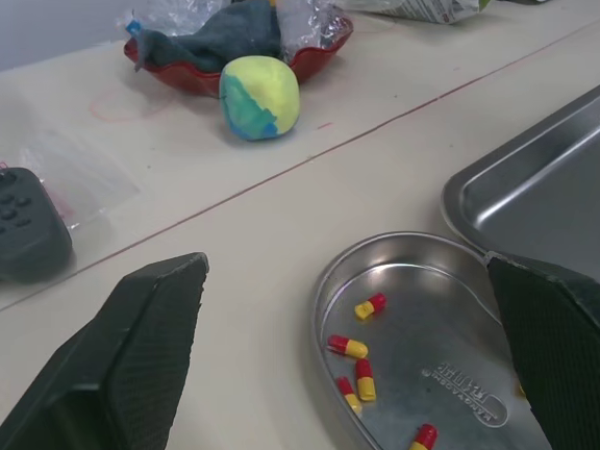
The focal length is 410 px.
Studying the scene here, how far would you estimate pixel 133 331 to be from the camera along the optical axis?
63 millimetres

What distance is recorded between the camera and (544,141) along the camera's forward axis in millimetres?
308

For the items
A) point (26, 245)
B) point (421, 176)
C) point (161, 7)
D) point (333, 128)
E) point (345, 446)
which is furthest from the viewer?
point (161, 7)

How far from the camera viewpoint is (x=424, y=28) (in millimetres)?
534

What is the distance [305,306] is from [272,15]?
307 millimetres

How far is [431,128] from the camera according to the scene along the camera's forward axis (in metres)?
0.351

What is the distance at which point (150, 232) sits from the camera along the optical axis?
0.913ft

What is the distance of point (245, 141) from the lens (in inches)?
14.01

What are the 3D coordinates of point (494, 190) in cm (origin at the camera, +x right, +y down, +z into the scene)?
(13.5, -2.4, 28.1)

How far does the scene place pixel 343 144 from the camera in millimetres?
344

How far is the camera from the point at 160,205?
0.298 m

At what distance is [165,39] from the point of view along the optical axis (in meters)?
0.359

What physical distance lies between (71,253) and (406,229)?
0.693 feet

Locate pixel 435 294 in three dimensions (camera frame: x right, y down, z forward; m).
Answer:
(0.076, 0.039, 0.227)

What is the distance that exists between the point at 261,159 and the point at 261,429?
21.1 centimetres

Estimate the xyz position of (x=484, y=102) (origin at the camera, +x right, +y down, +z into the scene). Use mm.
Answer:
(173, -114, 378)

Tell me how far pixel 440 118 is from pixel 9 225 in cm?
33.0

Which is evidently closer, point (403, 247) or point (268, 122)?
point (403, 247)

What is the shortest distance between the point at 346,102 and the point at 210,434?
31.3cm

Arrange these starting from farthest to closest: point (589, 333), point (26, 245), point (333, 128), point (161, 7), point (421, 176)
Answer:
point (161, 7), point (333, 128), point (421, 176), point (26, 245), point (589, 333)

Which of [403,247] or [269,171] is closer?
[403,247]

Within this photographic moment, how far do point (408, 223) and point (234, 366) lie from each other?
140 mm
